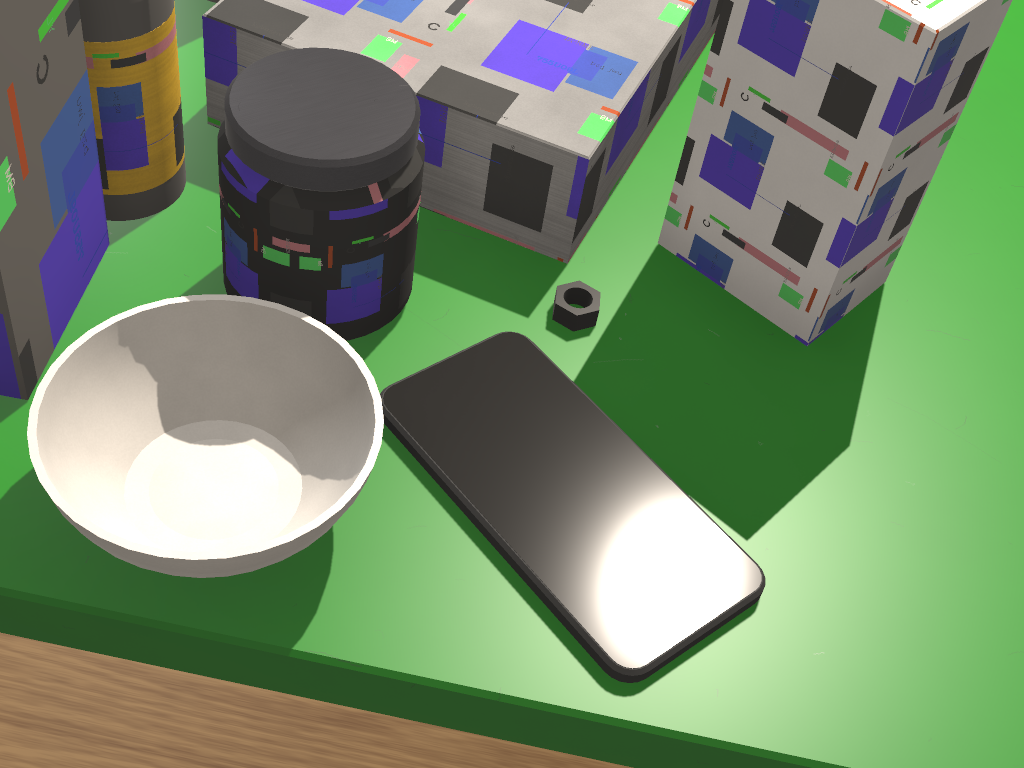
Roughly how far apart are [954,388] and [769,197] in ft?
0.392

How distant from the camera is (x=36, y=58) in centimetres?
46.9

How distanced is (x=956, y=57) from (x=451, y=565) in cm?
27.0

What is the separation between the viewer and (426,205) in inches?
24.63

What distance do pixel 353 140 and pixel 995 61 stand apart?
17.53 inches

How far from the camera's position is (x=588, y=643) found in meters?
0.474

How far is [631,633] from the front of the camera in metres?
0.477

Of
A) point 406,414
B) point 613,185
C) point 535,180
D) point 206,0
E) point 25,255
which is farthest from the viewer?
point 206,0

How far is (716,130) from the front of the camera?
1.877ft

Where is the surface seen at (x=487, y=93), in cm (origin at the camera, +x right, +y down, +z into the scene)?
(-1.1, -12.7, 59.1)

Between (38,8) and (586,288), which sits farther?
(586,288)

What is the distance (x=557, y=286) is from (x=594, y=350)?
0.033 metres

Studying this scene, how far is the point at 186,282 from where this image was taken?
57.7 cm

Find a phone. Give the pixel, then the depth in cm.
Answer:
(572,504), 51.2 cm

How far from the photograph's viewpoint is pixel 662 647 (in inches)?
18.68

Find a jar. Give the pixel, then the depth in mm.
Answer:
(321,187), 498 mm

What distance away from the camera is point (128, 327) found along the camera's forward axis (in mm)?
501

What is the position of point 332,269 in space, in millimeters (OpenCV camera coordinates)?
(-70, -45, 525)

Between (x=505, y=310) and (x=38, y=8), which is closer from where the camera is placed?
(x=38, y=8)
